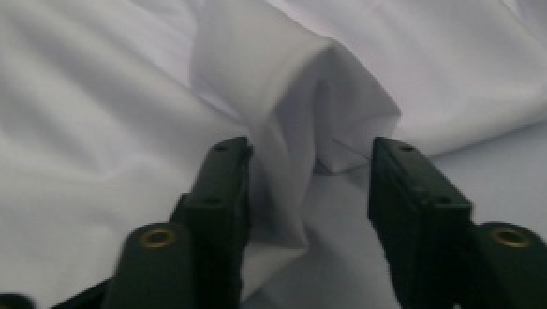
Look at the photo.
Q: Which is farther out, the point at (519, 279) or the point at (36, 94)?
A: The point at (36, 94).
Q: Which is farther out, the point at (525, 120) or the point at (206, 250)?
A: The point at (525, 120).
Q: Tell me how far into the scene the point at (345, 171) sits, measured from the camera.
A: 135 millimetres.
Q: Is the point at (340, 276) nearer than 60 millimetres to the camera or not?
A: No.
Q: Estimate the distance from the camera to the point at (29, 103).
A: 141 millimetres.
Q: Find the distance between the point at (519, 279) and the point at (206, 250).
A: 49 millimetres.
